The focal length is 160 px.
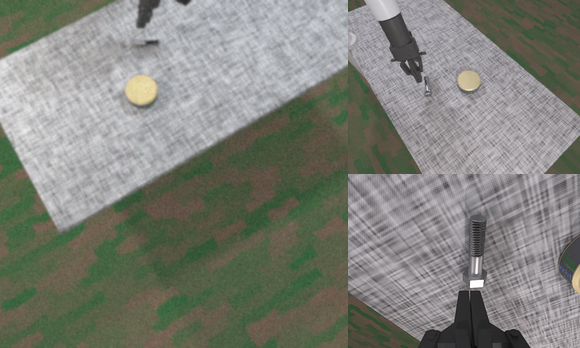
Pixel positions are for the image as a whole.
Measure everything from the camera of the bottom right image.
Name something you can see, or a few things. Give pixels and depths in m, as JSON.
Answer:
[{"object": "bolt", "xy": [476, 252], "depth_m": 0.158}]

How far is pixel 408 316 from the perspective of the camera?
0.774 feet

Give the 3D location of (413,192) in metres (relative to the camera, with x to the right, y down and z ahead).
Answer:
(-0.044, -0.059, 0.137)

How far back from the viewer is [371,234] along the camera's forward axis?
0.509 feet

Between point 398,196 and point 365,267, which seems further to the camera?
point 365,267

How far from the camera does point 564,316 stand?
283mm

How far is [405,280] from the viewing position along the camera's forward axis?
194 millimetres

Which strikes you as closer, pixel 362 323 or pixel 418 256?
pixel 418 256

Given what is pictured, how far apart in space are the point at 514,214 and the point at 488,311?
0.16 metres

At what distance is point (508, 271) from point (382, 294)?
0.16 metres

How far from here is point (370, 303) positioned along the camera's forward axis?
8.28 inches

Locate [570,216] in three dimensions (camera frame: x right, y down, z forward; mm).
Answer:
(112, -47, 167)

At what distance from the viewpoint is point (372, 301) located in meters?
0.21

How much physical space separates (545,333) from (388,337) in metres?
1.47

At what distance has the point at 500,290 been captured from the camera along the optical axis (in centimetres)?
22.3

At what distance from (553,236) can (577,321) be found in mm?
217

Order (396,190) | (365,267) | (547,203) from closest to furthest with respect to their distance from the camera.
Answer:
(396,190) < (547,203) < (365,267)

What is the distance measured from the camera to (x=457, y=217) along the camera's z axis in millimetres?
154
